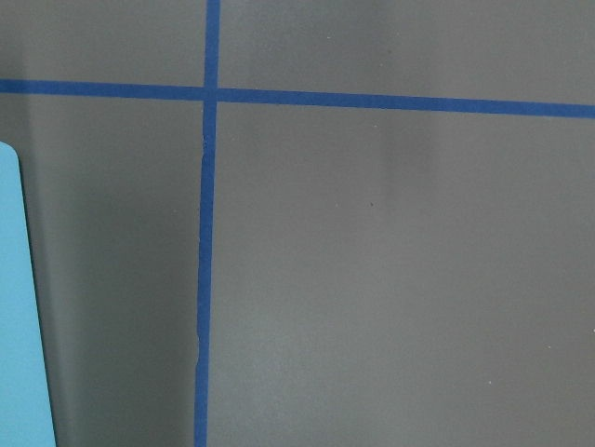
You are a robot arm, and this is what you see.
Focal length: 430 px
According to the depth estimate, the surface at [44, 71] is 31.9 cm from the camera.
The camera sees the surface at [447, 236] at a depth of 33.8 cm.
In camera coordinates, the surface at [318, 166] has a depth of 33.1 cm.
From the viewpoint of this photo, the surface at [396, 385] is 34.4 cm away.
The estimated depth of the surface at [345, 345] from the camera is 34.1 cm.
